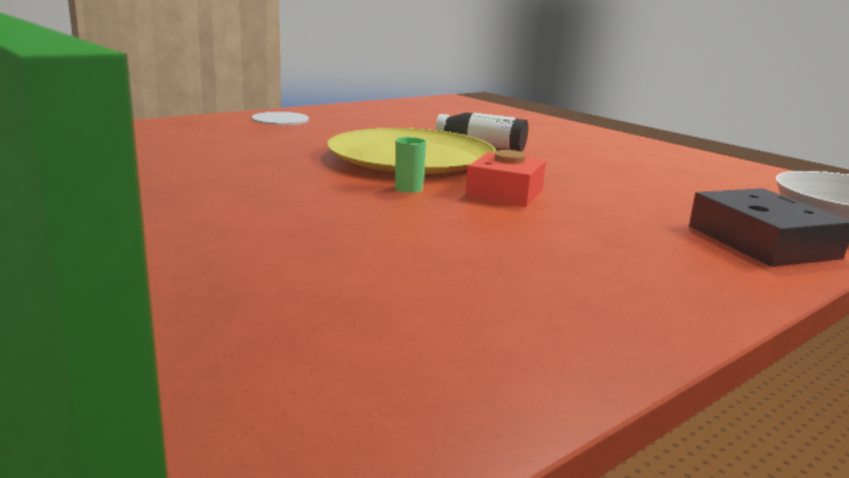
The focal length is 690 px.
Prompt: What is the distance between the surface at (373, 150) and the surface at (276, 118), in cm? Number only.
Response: 24.6

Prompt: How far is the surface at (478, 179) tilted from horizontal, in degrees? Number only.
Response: 90

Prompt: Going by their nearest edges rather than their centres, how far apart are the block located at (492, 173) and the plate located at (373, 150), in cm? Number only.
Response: 1.7

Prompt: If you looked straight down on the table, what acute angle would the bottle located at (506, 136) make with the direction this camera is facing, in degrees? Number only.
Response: 68

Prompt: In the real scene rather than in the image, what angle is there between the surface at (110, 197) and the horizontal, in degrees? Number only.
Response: 90

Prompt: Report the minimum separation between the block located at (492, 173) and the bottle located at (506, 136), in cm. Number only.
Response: 15.5

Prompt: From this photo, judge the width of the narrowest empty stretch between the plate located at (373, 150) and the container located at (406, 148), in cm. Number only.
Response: 1.1

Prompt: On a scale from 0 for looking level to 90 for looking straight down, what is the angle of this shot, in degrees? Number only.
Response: 21

